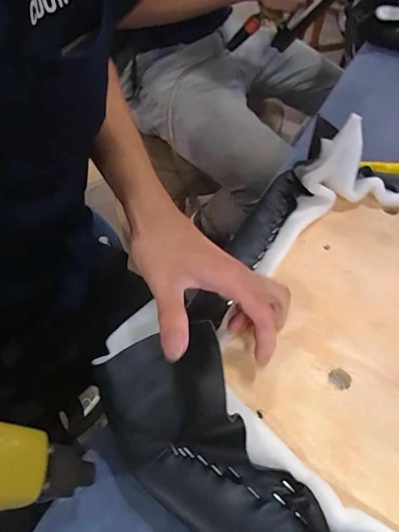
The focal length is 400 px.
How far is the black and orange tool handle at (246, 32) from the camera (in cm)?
78.9
